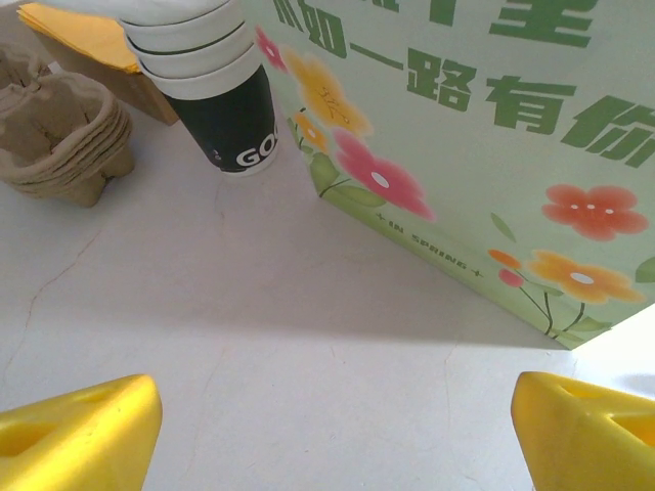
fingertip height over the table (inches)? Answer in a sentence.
The tips are 6.3 inches up.
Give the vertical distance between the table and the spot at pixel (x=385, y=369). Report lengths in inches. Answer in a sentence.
It's 0.0 inches up.
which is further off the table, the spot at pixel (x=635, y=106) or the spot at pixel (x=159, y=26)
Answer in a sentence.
The spot at pixel (x=635, y=106) is higher.
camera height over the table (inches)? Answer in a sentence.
It's 10.2 inches up.
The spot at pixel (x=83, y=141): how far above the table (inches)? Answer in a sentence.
It's 2.6 inches up.
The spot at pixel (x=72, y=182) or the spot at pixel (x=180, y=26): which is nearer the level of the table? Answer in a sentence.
The spot at pixel (x=72, y=182) is lower.
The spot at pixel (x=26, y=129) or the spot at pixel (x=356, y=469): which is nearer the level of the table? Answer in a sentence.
It's the spot at pixel (x=356, y=469).
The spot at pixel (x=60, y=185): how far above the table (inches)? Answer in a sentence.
Its height is 1.9 inches.
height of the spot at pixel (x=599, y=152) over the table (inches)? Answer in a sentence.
Its height is 6.6 inches.
